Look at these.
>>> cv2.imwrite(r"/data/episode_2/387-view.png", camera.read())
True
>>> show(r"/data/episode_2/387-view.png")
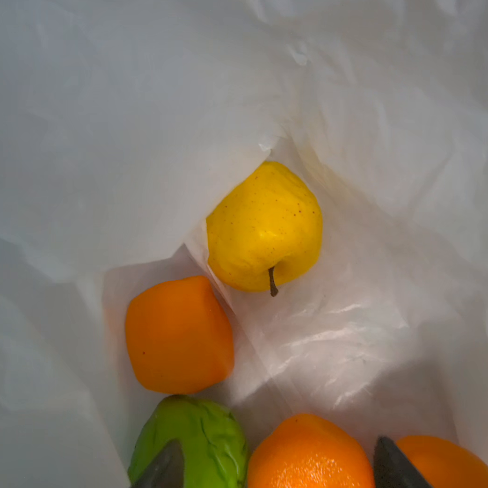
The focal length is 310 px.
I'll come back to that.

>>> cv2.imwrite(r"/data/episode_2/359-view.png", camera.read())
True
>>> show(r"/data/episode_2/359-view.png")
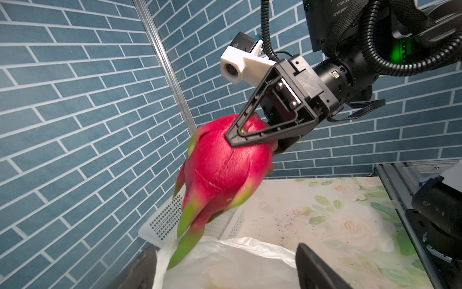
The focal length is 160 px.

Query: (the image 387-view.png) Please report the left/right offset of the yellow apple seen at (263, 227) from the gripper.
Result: Left: 5 mm
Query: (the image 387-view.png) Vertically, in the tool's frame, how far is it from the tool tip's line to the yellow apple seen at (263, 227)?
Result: Up: 30 mm
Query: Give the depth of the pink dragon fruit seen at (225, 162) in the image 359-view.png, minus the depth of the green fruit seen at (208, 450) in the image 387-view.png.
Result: -37 mm
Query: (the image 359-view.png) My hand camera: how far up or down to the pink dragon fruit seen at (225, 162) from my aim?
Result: Up: 22 mm
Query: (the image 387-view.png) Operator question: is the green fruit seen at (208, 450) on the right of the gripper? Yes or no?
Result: No
